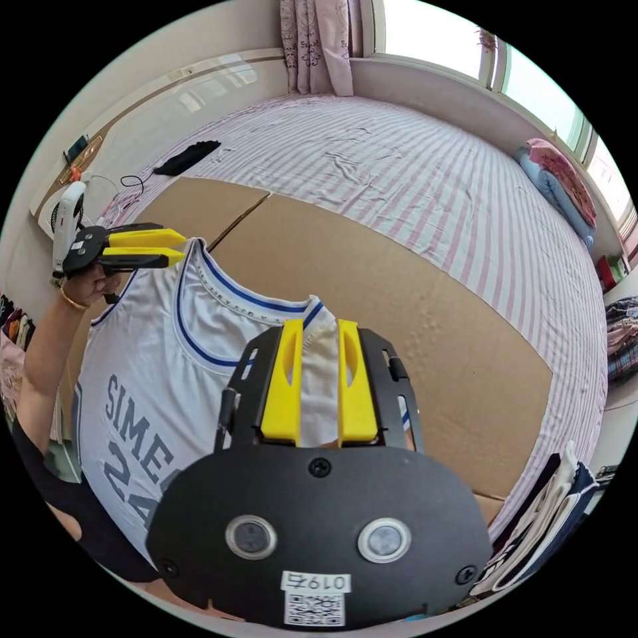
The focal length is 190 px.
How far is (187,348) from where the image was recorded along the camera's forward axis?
206 millimetres

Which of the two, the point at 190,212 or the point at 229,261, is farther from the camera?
the point at 190,212

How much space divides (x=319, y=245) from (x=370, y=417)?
0.23 metres

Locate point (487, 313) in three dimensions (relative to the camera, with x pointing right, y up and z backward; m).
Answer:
(0.235, 0.016, -0.201)

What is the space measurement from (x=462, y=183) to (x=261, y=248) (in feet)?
1.76

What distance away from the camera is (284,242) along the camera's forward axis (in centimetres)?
24.7

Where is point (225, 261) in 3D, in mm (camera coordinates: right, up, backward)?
(-141, 94, -246)

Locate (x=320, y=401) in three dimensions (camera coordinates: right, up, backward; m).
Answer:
(0.000, -0.078, -0.181)

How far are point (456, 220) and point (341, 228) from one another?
0.829ft

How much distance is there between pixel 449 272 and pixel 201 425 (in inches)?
15.84

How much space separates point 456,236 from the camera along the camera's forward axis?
0.27 metres

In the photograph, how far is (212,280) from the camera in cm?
23.3

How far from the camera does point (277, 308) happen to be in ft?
0.71

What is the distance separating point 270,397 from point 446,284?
25.2cm

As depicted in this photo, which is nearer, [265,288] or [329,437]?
[329,437]

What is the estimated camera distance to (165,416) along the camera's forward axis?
17.9 cm

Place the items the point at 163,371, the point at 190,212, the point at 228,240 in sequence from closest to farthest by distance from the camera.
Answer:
the point at 163,371 < the point at 228,240 < the point at 190,212

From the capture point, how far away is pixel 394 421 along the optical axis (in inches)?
2.45

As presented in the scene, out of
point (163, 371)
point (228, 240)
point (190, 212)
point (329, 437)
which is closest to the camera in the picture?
point (329, 437)

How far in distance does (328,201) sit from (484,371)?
374 millimetres

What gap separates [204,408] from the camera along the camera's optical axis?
0.602 ft

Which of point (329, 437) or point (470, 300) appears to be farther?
point (470, 300)

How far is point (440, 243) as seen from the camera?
10.36 inches
